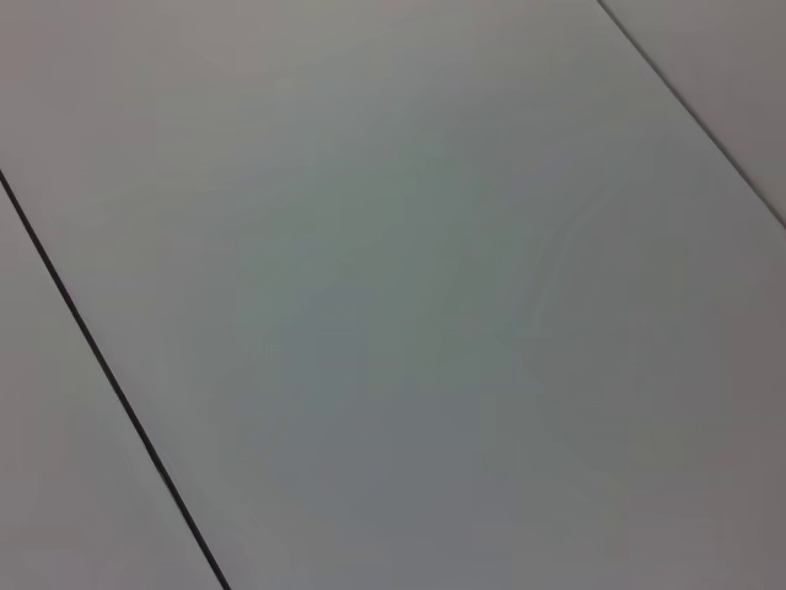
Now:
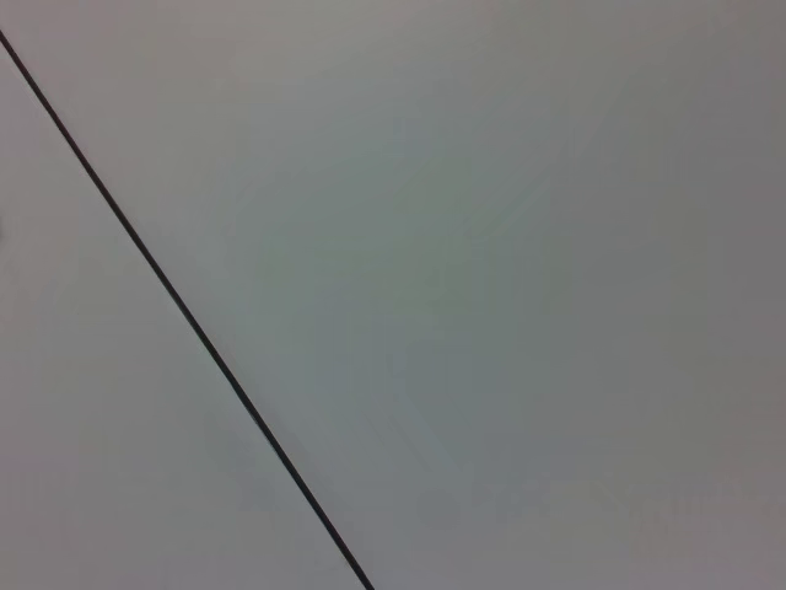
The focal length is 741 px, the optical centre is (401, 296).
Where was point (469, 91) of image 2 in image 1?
[391, 191]
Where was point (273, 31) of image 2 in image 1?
[218, 119]
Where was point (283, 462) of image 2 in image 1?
[186, 521]
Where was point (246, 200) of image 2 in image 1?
[176, 271]
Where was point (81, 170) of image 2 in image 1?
[22, 230]
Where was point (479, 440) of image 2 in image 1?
[372, 510]
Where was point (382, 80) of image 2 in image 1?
[314, 173]
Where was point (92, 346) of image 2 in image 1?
[13, 397]
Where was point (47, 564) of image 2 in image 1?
out of view
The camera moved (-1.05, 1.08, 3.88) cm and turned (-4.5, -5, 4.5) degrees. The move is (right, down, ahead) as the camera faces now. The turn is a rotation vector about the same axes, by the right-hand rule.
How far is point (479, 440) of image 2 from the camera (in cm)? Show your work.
In image 1: (372, 510)
Lens distortion: small
With the camera's turn undone = (372, 510) rotated by (4.5, 5, -4.5) degrees = (451, 448)
Disparity in x = 451 - 479 = -28 px
Pixels from centre = 451 - 401 = 50 px
Depth = (focal length × move right - pixels from centre × move ahead) / disparity = (741 × (-1.05) - 50 × 3.88) / (-28) = (-778.05 - 194) / (-28) = -972.05 / (-28) = 34.7 cm
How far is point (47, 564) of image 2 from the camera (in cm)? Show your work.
In image 1: out of view, so can't triangulate
Estimated depth ≈ 34.1 cm
